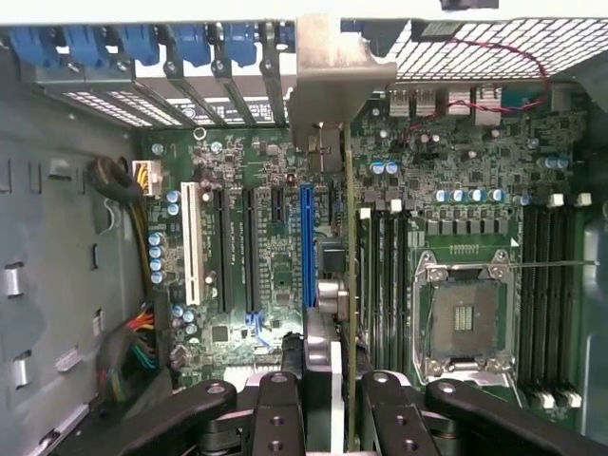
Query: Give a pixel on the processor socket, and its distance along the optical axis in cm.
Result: (470, 317), 27.8 cm
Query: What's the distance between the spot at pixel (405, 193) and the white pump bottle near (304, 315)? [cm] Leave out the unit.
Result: no white pump bottle in this image
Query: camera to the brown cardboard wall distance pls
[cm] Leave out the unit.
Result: not found
